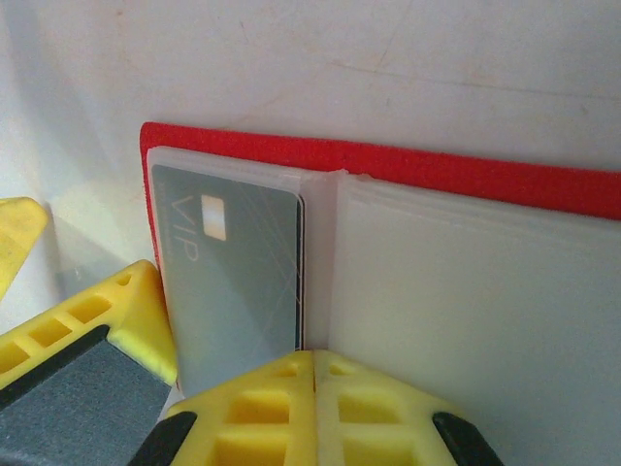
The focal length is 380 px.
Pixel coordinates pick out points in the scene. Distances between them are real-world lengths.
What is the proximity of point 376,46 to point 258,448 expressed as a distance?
7.2 centimetres

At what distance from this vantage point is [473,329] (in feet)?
0.228

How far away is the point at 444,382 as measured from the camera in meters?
0.076

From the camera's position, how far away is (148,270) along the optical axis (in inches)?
5.13

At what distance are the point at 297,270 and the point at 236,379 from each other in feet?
0.087

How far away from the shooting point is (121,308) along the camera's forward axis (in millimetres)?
112

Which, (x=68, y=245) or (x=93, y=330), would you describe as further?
(x=68, y=245)

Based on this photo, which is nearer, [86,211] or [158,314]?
[158,314]

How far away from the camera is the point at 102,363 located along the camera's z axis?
0.333ft

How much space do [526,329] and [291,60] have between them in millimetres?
69

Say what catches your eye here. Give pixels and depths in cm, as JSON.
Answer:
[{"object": "square folding card holder", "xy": [437, 163], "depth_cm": 6.7}, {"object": "thin grey card", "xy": [234, 273], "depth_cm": 10.0}]

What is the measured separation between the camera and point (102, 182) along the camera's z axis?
0.148 meters

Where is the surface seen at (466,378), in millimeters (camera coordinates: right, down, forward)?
(30, 28, 73)

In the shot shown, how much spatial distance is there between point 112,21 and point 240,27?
0.056m

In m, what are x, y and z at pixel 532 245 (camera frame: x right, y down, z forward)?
(0.035, 0.002, 0.060)

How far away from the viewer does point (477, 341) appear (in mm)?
69

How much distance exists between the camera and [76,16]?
12.7cm

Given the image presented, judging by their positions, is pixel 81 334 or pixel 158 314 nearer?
pixel 81 334
